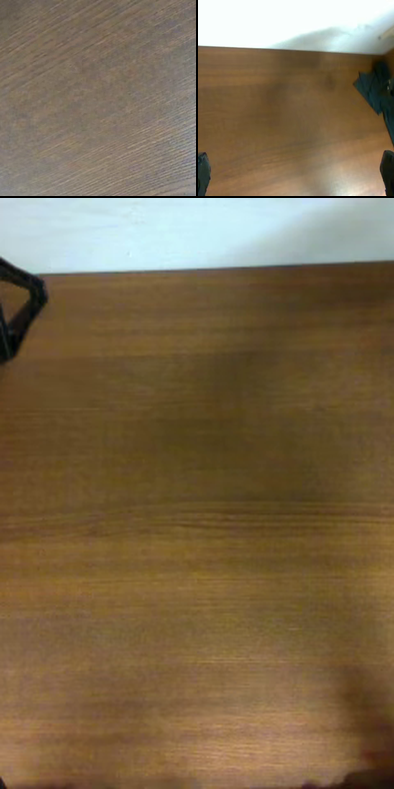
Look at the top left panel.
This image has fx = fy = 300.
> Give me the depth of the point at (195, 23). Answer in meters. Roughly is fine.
0.25 m
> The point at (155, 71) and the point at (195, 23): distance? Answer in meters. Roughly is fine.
0.05 m
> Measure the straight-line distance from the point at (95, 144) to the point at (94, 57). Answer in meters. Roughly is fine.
0.08 m
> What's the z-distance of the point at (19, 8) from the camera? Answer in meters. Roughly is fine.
0.27 m
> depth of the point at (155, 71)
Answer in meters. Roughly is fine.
0.26 m
